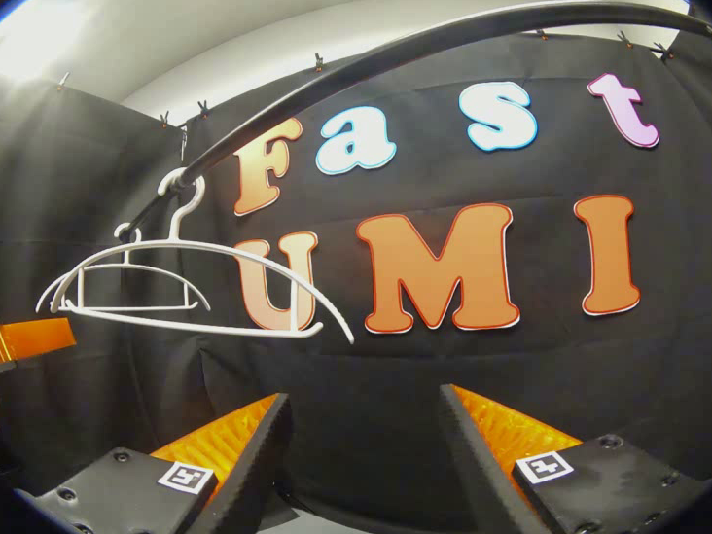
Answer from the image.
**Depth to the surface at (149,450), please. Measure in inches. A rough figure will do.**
28

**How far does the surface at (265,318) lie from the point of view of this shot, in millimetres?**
933

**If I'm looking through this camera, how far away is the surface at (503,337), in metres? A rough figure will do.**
0.64

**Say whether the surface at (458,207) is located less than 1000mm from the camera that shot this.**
Yes

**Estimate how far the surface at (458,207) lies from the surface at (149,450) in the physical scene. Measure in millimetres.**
1287

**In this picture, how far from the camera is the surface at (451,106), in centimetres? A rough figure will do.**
77

